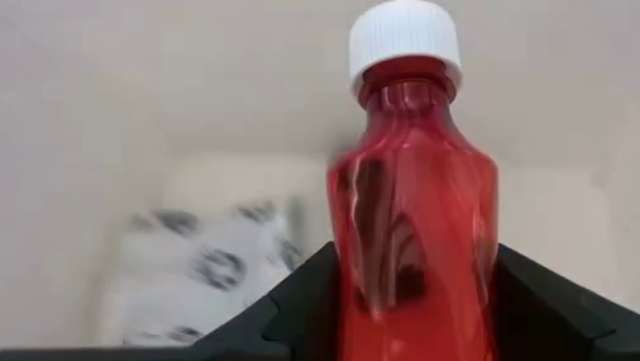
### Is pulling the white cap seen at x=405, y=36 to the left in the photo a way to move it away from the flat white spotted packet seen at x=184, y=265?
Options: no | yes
no

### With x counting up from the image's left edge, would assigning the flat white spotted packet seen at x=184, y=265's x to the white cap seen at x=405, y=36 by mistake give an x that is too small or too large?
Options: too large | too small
too small

